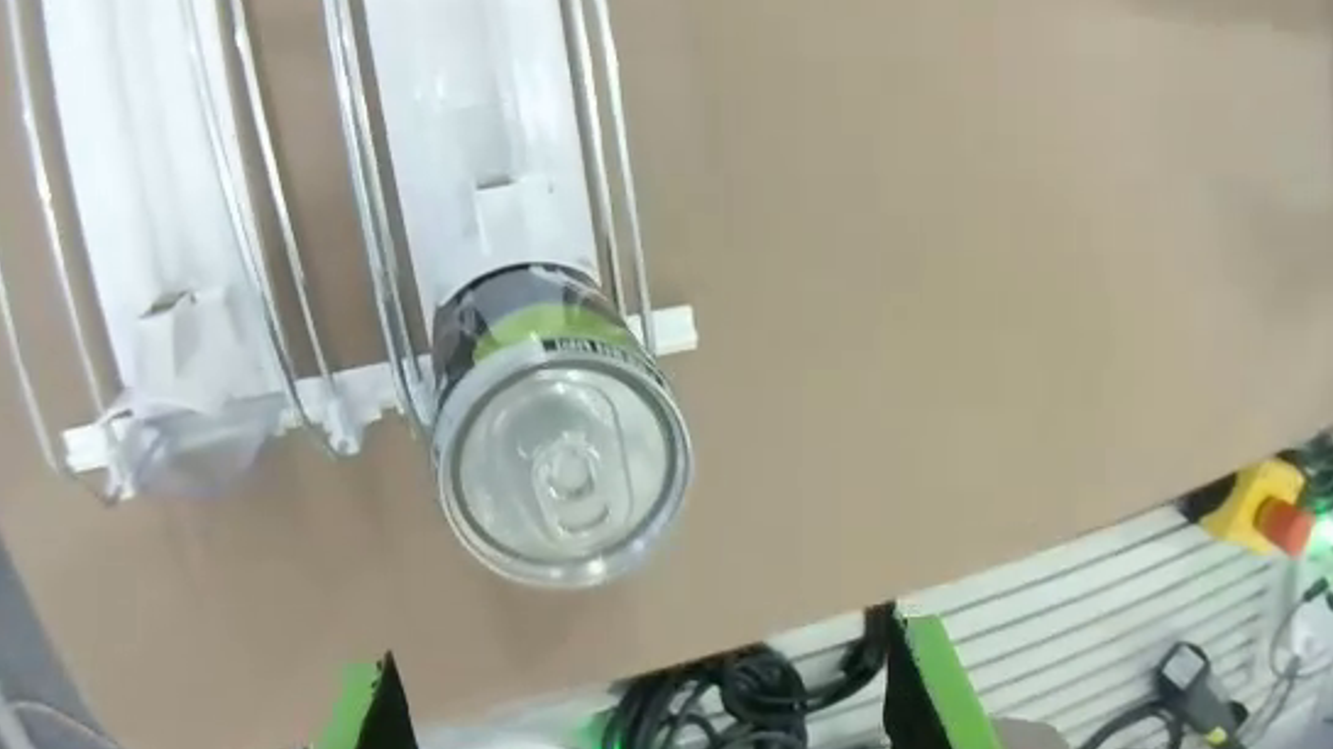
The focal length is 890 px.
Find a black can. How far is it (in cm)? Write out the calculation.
Pixel: (558, 456)
Endpoints: (431, 424), (683, 424)
Size in pixels = 683 - 431 = 252 px
Physical size ~ 5.3 cm
Distance = focal length * physical size / size in pixels = 890 * 5.3 / 252 = 18.7 cm
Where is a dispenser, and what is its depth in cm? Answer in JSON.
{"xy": [118, 148], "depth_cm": 27.0}
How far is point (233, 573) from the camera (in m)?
0.34
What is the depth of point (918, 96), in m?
0.32
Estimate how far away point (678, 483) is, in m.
0.19
